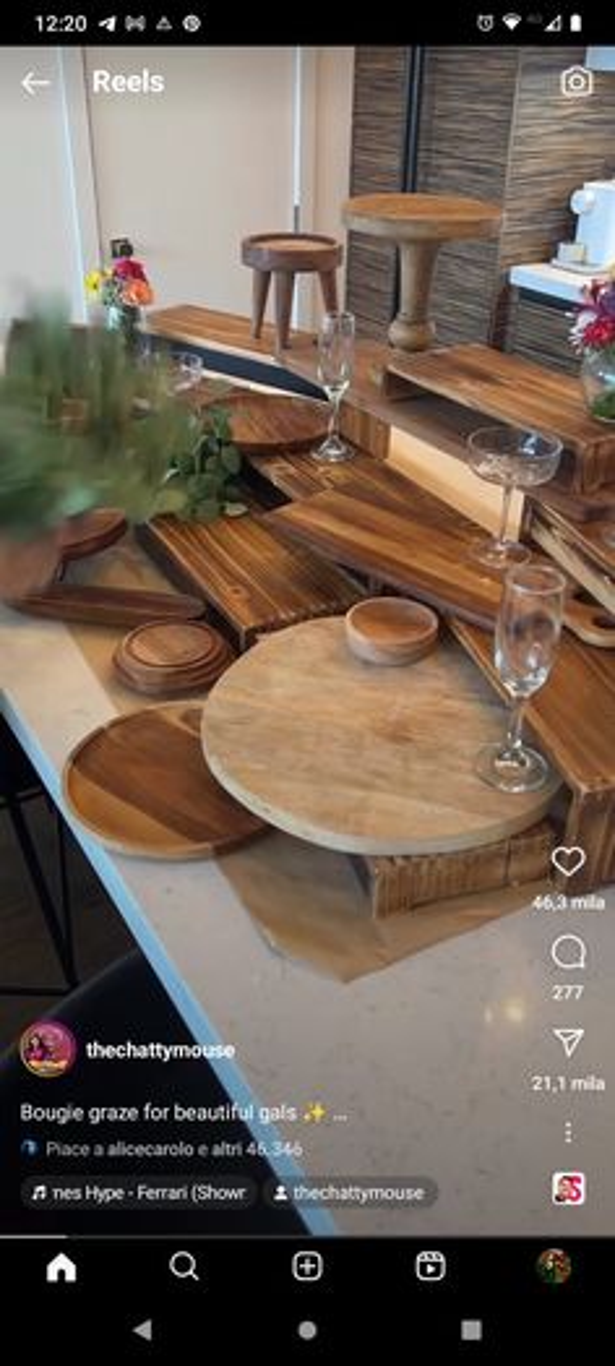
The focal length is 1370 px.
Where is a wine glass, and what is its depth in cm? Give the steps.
Position in the image: (525, 671)
Edge pixels: (509, 791), (535, 566)
Apparent size = √((535 − 509)² + (791 − 566)²) = 226 px
True size ≈ 20.0 cm
Distance from the camera = focal length × true size ÷ apparent size = 1370 × 20.0 ÷ 226 = 121.2 cm
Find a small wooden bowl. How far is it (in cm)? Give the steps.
Position in the image: (392, 629)
Edge pixels: (347, 629), (436, 632)
Apparent size = √((436 − 347)² + (632 − 629)²) = 89 px
True size ≈ 9.1 cm
Distance from the camera = focal length × true size ÷ apparent size = 1370 × 9.1 ÷ 89 = 140.1 cm
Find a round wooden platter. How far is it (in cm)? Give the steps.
Position in the image: (363, 746)
Edge pixels: (207, 699), (548, 801)
Apparent size = √((548 − 207)² + (801 − 699)²) = 356 px
True size ≈ 33.5 cm
Distance from the camera = focal length × true size ÷ apparent size = 1370 × 33.5 ÷ 356 = 128.9 cm
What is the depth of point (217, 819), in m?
1.29
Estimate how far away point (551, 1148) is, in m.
1.04
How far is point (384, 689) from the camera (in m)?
1.36
